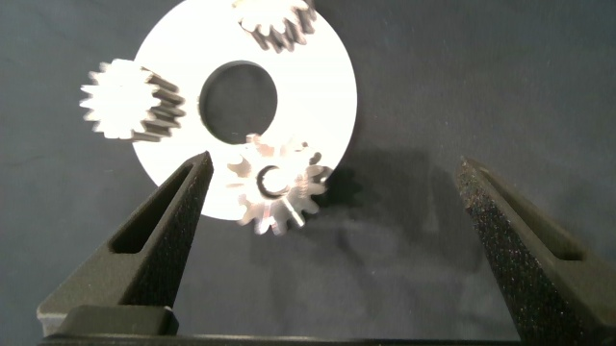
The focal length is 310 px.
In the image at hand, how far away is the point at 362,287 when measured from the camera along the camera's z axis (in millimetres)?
179

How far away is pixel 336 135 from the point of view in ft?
0.554

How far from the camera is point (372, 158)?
0.583ft

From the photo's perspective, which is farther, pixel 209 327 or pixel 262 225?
pixel 209 327

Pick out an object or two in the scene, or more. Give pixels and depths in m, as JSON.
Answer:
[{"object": "larger gear", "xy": [277, 185], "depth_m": 0.146}, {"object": "disc", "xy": [327, 86], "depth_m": 0.170}]

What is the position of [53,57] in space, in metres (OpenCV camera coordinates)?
(-0.167, -0.076, 0.203)

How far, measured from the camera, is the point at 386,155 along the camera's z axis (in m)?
0.177

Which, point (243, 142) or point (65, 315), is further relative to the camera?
point (243, 142)

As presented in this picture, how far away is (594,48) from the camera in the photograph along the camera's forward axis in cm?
16.5

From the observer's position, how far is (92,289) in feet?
0.216

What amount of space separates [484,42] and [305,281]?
0.168 metres

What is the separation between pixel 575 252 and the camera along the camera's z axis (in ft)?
0.265

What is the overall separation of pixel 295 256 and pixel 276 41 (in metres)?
0.123

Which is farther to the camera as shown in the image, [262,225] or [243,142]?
[243,142]

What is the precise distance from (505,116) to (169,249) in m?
0.177

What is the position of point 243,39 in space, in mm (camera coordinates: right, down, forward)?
(-38, -77, 180)

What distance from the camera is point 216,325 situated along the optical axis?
18.9 cm
